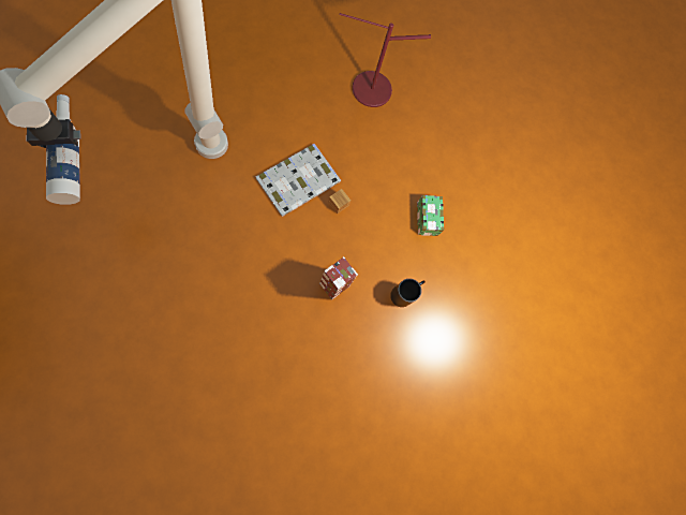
I'm wondering how far the box seen at column 430, row 216 is from the bottle seen at column 62, row 164. Report lengths in meters. Format: JSON
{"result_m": 1.11}

I'm wondering how far the spot at pixel column 332, row 266 is from the cube seen at column 339, row 201. Report lengths in meters. Format: JSON
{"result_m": 0.31}

I'm wondering how far the spot at pixel column 398, row 371 is from the mug seen at column 406, row 291. Report lengths in meters. Format: JSON
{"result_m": 0.27}

I'm wondering how far the spot at pixel column 76, row 64 is from the spot at pixel column 396, row 496. Report lengths in meters. Format: JSON
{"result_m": 1.43}

I'm wondering how far the spot at pixel column 148, row 124 is from the spot at pixel column 310, row 190. Report lengths in meters. Format: JSON
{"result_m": 0.62}

Camera distance of the spot at pixel column 310, row 190 (meters)? Format: JSON
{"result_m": 1.64}

How much further from the lens than the bottle seen at column 62, row 164 is the mug seen at column 406, row 291 (meters)? Format: JSON
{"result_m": 0.40}

